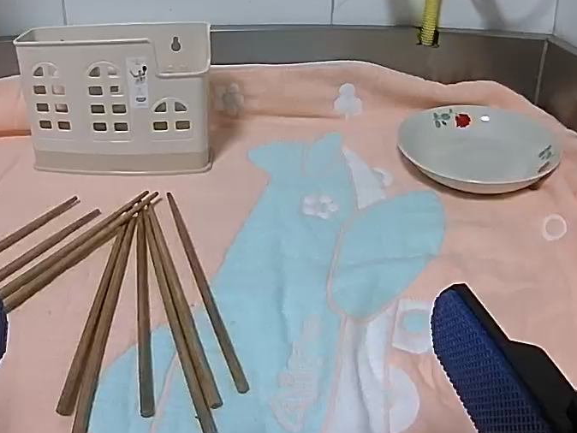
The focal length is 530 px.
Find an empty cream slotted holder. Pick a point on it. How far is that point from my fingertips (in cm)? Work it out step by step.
Where the fingertips would meet: pixel (219, 288), depth: about 12.9 cm
Empty cream slotted holder: pixel (119, 114), depth: about 51.8 cm
Ahead = object depth - fingertip depth = 51.8 - 12.9 = 38.9 cm
Right of the fingertips: about -9.6 cm
Down from the fingertips: about -6.5 cm
Straight-line distance = sqrt(ahead^2 + right^2 + down^2) = sqrt(38.9^2 + (-9.6)^2 + (-6.5)^2) = 40.6 cm
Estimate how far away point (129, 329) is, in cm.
34.8
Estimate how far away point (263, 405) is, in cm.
28.6
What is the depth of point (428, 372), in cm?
29.4
